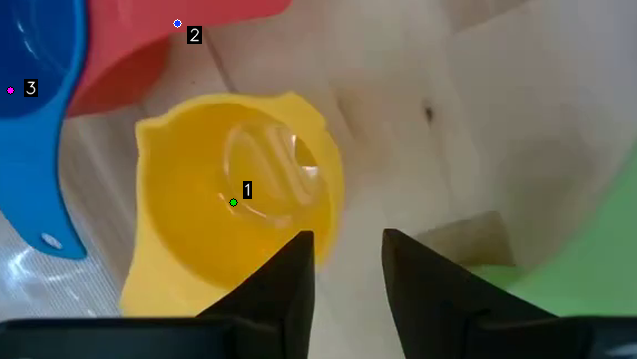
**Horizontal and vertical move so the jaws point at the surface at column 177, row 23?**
left: 53 millimetres; up: 64 millimetres

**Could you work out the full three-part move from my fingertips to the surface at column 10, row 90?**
left: 133 millimetres; up: 41 millimetres; forward: 51 millimetres

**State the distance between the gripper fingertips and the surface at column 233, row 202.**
approx. 78 millimetres

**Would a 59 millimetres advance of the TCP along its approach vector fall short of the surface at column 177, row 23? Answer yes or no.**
no

